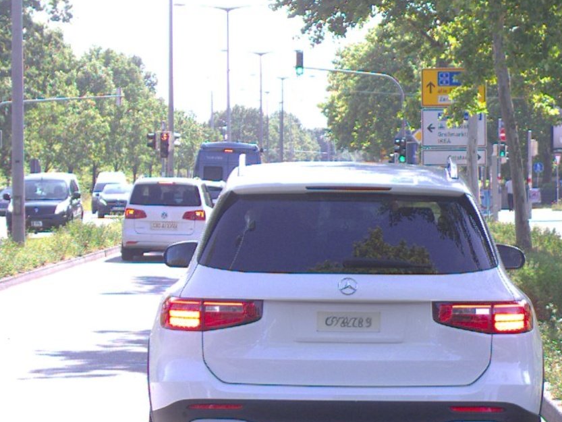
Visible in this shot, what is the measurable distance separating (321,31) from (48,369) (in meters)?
53.4

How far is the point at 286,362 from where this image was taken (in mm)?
9988

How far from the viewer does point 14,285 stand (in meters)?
31.4

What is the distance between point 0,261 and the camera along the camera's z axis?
3150 centimetres

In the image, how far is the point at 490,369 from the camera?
10.0 metres

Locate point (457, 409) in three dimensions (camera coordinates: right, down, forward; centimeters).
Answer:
(76, 85, 993)

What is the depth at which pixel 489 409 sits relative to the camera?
32.7 ft

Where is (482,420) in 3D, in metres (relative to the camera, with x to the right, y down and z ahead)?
(0.86, 0.90, 9.92)

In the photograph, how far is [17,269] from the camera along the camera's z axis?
3243cm

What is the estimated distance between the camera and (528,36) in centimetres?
4107

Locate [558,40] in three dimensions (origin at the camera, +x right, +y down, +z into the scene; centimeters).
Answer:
(494, -300, 4094)

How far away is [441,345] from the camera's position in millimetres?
10010

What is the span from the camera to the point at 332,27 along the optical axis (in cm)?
7187
